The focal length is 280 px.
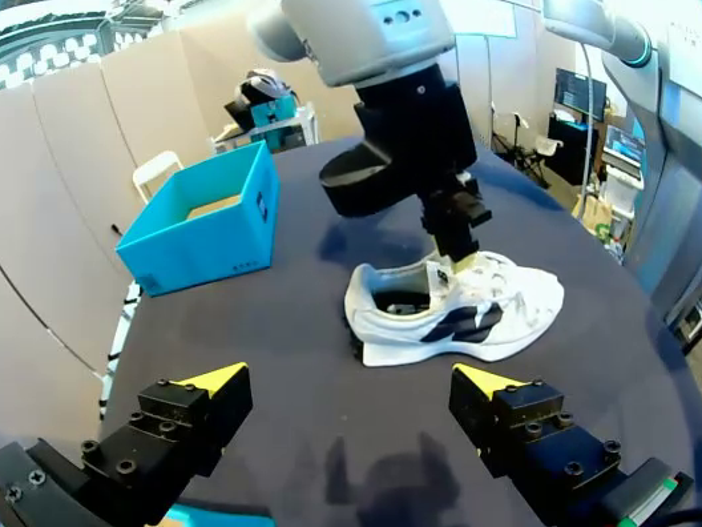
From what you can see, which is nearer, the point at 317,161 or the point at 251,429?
the point at 251,429

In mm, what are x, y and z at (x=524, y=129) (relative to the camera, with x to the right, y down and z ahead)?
(1326, -1022, 1676)

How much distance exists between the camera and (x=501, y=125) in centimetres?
186.8

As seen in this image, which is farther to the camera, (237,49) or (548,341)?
(237,49)

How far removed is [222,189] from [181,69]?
7.277 feet

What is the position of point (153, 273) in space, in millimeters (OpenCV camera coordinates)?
(-390, 20, 458)

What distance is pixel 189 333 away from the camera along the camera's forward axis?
0.413m

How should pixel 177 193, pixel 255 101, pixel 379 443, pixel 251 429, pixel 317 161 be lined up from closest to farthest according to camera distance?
pixel 379 443 < pixel 251 429 < pixel 177 193 < pixel 317 161 < pixel 255 101

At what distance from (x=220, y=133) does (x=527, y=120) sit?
2.846 meters

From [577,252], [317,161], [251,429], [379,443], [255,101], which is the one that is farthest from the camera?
[255,101]

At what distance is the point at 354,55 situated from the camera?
122mm

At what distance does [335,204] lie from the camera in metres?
0.197

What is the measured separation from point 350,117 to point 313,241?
2037mm

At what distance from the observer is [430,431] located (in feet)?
0.843

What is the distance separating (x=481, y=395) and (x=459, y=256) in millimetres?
187

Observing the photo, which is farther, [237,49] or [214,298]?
[237,49]

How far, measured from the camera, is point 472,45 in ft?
5.173

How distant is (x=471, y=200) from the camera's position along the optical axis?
17.8 cm

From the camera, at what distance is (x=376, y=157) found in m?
0.185

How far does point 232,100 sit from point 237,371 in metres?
2.672

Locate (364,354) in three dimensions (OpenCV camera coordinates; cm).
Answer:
(1.7, 11.0, 32.8)

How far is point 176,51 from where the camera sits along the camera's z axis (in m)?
1.633

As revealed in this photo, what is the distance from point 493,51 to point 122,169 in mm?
3163
